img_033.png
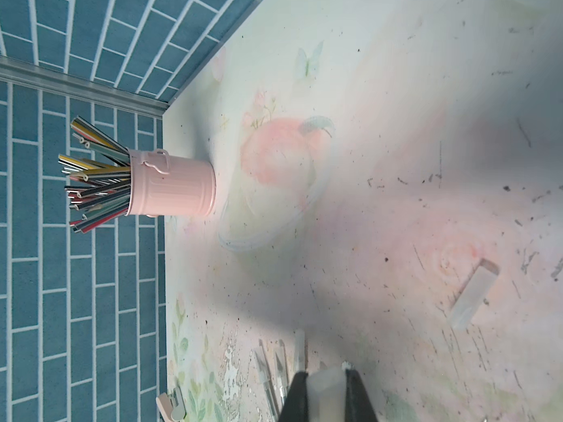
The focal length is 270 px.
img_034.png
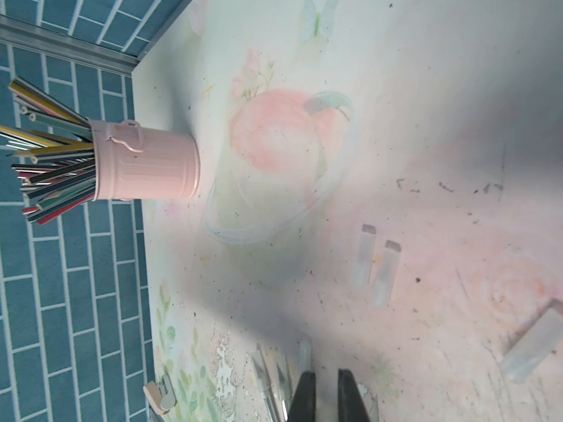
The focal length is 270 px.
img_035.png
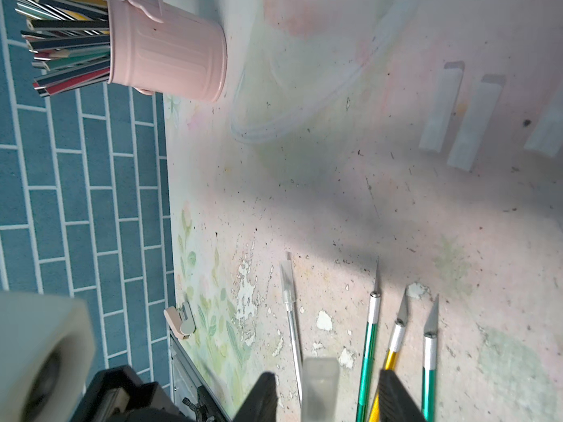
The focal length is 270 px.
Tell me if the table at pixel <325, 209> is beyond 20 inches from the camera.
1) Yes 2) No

2

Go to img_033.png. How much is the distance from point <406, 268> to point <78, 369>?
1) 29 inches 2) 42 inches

1

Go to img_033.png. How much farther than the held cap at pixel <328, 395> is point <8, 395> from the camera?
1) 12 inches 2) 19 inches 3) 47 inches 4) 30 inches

2

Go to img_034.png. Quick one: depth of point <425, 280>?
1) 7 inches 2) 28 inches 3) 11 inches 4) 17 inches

1

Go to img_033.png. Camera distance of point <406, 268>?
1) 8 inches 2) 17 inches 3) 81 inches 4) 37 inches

1

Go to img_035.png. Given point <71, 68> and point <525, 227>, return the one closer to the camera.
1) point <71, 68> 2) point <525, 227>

2

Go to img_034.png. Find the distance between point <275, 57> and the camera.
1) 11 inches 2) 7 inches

1

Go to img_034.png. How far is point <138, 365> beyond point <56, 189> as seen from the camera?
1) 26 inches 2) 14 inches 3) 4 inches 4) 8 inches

2

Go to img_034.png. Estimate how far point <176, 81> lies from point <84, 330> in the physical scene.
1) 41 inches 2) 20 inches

2

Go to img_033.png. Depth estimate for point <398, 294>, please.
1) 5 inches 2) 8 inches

2

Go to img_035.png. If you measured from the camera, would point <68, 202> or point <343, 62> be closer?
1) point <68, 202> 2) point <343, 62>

2

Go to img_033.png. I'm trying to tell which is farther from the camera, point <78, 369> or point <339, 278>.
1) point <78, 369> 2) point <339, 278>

1

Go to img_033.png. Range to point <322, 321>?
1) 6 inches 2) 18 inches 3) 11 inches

3

